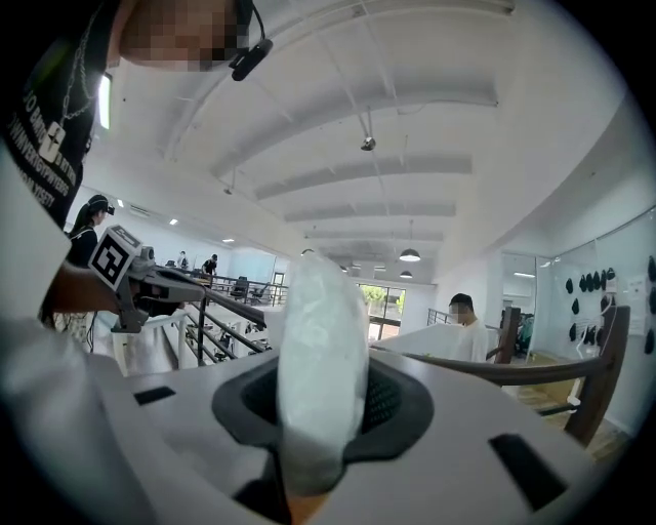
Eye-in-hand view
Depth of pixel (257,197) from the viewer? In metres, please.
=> The depth is 4.20 metres.
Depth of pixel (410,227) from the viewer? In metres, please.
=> The depth is 4.34 metres.
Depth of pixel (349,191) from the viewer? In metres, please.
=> The depth is 3.65 metres.
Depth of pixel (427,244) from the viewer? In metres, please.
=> The depth is 4.90 metres.
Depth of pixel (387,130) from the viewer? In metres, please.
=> The depth is 1.87 metres.
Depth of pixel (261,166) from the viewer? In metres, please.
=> The depth is 3.03 metres.
